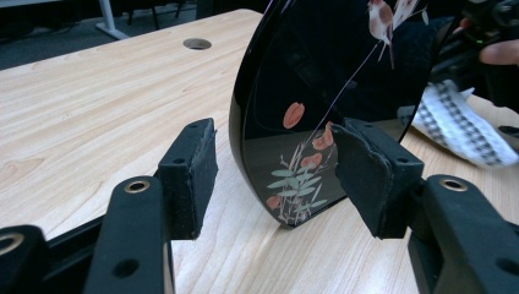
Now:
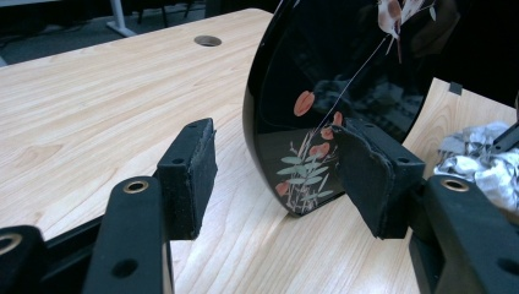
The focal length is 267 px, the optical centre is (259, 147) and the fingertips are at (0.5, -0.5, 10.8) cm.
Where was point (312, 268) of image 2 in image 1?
[306, 282]
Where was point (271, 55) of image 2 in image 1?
[261, 58]
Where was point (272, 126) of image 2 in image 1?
[265, 131]
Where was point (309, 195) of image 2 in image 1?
[301, 206]
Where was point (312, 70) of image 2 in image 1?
[306, 70]
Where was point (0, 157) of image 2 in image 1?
out of view
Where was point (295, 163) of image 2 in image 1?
[286, 176]
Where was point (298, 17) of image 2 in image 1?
[289, 17]
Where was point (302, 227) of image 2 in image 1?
[296, 239]
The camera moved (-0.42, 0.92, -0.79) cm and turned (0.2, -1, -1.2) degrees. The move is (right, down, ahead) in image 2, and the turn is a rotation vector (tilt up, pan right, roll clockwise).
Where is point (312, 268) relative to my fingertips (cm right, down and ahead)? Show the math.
Match in image 1: (306, 282)
Lens distortion: small
With the camera's turn undone = (306, 282) rotated by (-0.2, 1, 1.2) degrees = (308, 285)
Disparity in y = 285 - 268 = 17 px
Pixels from centre = 285 - 147 = 138 px
Depth = (focal length * move down - pixels from centre * move ahead) / disparity = (267 * 0.92 - 138 * (-0.79)) / 17 = (245.64 - (-109.02)) / 17 = 354.66 / 17 = 20.9 cm
Right of the camera = (x - centre x) * depth / focal length = (312 - 259) * 20.9 / 267 = 4.1 cm
Down from the camera = (y - centre y) * depth / focal length = (268 - 147) * 20.9 / 267 = 9.5 cm
From the fingertips = (right, down, depth) - fingertips = (4.1, 9.5, 20.9) - (0.5, -0.5, 10.8) = (3.6, 10.0, 10.1) cm
Would the fingertips close on that exact spot? no
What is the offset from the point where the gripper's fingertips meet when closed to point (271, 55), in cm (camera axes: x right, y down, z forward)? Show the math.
Match in image 1: (261, 58)
Lens distortion: small
With the camera's turn undone = (261, 58) rotated by (-0.2, 1, 1.2) degrees = (268, 59)
Disparity in y = 59 - 55 = 4 px, too small to triangulate
Estimated depth ~ 13.4 cm
Right of the camera = (x - centre x) * depth / focal length = (271 - 259) * 13.4 / 267 = 0.6 cm
Down from the camera = (y - centre y) * depth / focal length = (55 - 147) * 13.4 / 267 = -4.6 cm
From the fingertips = (right, down, depth) - fingertips = (0.6, -4.6, 13.4) - (0.5, -0.5, 10.8) = (0.1, -4.1, 2.6) cm
Would the fingertips close on that exact spot? no
